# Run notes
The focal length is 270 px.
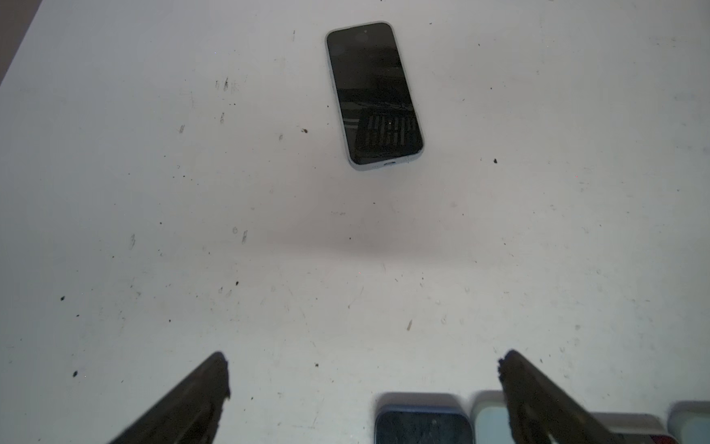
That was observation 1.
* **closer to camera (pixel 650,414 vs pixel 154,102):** pixel 650,414
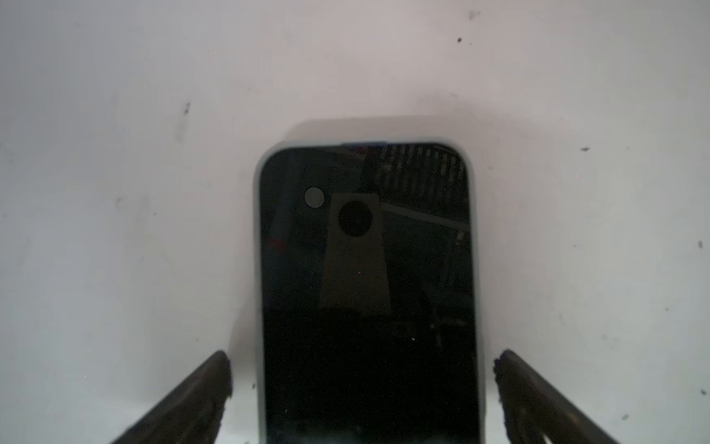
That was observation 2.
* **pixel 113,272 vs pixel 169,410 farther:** pixel 113,272
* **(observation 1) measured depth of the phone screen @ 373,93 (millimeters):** 261
